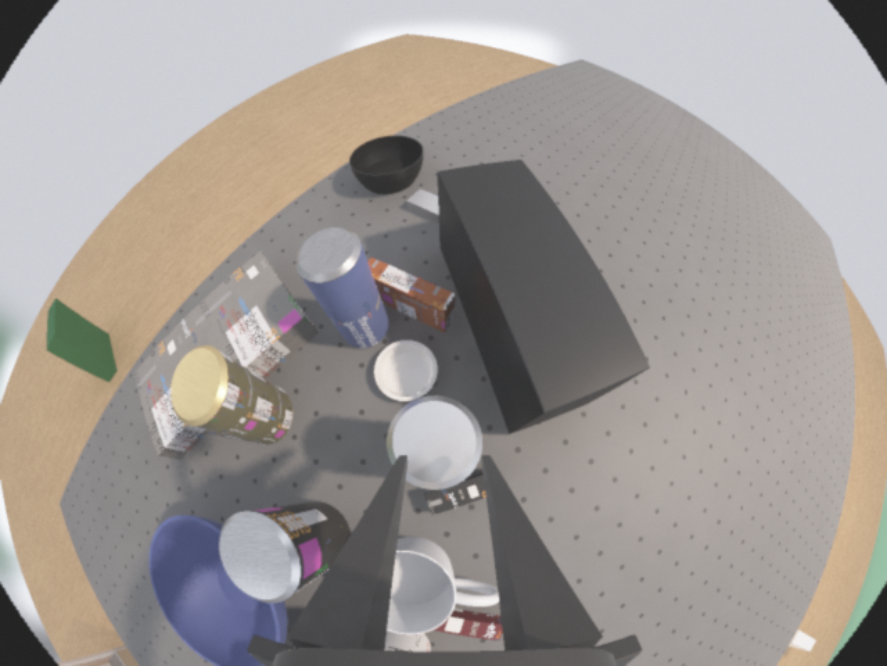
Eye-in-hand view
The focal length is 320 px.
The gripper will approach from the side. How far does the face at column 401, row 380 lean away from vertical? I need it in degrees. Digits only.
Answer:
90
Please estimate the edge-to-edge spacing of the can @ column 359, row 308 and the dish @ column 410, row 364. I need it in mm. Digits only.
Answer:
15
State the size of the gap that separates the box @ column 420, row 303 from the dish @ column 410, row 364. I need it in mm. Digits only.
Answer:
27
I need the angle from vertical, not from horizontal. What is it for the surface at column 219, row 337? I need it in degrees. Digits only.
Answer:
90
